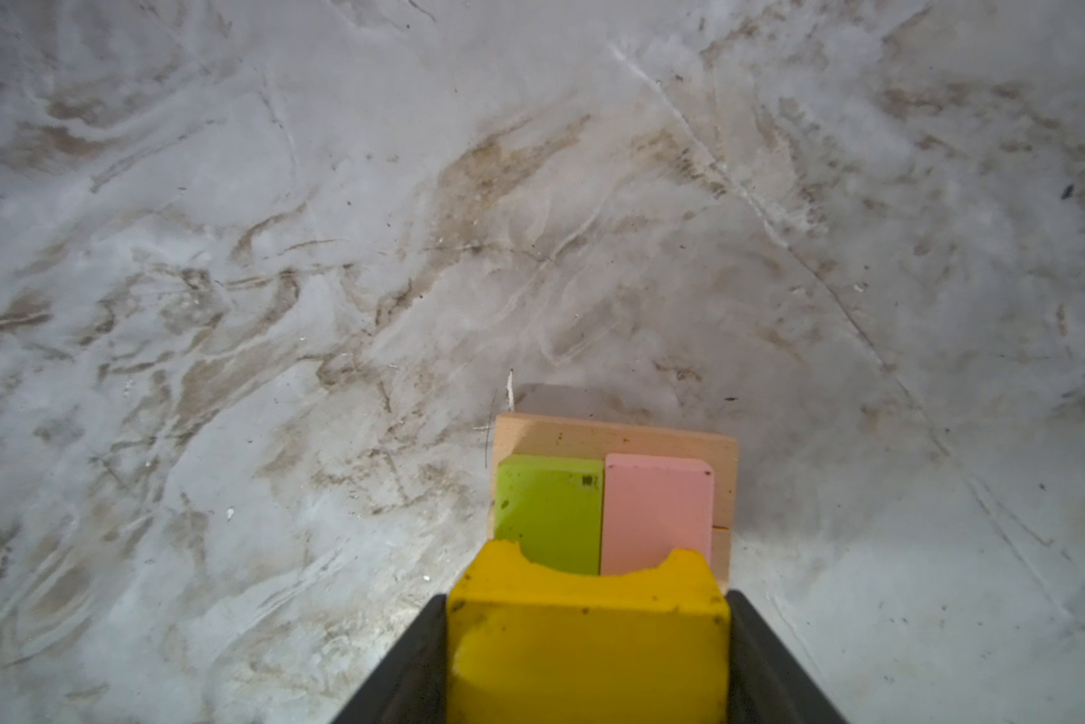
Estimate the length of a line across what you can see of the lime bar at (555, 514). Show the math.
Real span ≈ 2.9 cm
Edges: (494, 510), (601, 517)
Span in pixels = √((601 − 494)² + (517 − 510)²) = 107 px
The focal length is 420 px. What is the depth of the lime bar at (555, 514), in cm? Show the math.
Distance from the camera = focal length × real span / span in pixels = 420 × 2.9 / 107 = 11.4 cm
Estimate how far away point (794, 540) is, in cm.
13.9
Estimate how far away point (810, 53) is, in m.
0.138
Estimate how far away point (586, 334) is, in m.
0.144
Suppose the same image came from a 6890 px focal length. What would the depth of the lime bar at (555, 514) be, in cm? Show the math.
Distance from the camera = focal length × real span / span in pixels = 6890 × 2.9 / 107 = 186.7 cm
